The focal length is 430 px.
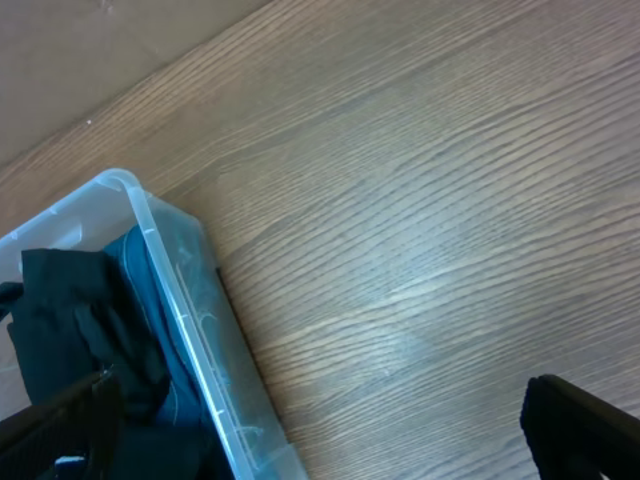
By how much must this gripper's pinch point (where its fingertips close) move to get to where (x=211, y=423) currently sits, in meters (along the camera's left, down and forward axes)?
(0.096, 0.126, 0.284)

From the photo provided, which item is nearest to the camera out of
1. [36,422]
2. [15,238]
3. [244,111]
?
[36,422]

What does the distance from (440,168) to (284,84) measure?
0.677ft

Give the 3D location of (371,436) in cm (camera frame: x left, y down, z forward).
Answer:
(-5.1, 19.4, 42.7)

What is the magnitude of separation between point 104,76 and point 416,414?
1.751 feet

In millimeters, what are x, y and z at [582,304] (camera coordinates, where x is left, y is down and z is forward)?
(-238, 59, 389)

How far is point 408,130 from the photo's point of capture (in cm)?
45.5

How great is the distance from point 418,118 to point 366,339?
0.776 feet

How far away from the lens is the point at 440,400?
41.3 centimetres

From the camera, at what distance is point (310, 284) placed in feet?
1.524

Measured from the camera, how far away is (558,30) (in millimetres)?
424

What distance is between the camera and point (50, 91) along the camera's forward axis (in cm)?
52.9

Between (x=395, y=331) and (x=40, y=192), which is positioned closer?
(x=395, y=331)

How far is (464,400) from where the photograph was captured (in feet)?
1.334

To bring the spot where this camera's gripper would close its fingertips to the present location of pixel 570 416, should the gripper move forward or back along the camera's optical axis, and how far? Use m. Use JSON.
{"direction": "back", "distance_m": 0.017}

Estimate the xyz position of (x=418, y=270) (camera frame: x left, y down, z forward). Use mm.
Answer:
(-98, 30, 434)

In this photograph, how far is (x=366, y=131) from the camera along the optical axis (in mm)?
468

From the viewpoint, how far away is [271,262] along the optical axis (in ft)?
1.575

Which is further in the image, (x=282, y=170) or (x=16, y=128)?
(x=16, y=128)

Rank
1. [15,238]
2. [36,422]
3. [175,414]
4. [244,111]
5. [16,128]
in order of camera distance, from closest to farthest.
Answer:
[36,422] < [175,414] < [15,238] < [244,111] < [16,128]

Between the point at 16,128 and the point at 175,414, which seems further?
the point at 16,128

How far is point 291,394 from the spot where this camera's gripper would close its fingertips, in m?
0.383

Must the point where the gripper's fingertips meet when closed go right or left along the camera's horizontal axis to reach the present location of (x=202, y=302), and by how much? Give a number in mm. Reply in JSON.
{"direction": "left", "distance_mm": 112}

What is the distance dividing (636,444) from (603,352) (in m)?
0.384

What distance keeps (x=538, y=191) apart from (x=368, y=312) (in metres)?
0.202

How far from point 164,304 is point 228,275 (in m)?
0.098

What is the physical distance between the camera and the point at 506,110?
0.429 m
